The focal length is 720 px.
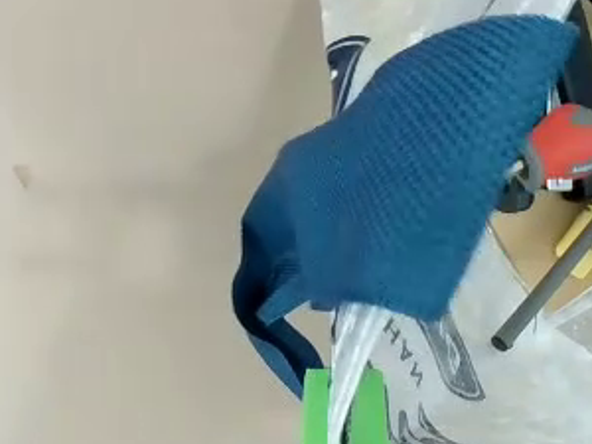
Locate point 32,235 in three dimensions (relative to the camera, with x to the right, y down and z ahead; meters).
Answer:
(-0.136, 0.008, 0.352)

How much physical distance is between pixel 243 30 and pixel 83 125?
9.4cm

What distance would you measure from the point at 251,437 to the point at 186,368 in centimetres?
4.9

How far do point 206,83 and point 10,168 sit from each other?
0.363ft

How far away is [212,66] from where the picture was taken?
0.354m

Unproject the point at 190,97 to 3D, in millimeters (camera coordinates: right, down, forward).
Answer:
(-54, -62, 354)

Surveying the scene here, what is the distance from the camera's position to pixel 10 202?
0.351 metres

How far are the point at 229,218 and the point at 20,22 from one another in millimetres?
152

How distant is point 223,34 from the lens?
1.162 ft

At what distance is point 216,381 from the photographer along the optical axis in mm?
359

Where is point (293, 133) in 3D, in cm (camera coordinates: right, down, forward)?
(-0.2, -4.4, 35.8)

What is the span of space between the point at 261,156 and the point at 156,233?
0.065 m

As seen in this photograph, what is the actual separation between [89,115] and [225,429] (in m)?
0.174

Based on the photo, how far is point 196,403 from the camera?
1.178 ft

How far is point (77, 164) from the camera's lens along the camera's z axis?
13.86 inches

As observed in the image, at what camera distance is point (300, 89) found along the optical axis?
358 millimetres

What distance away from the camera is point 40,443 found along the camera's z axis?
1.165 ft

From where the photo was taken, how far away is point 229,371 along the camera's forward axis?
1.179ft
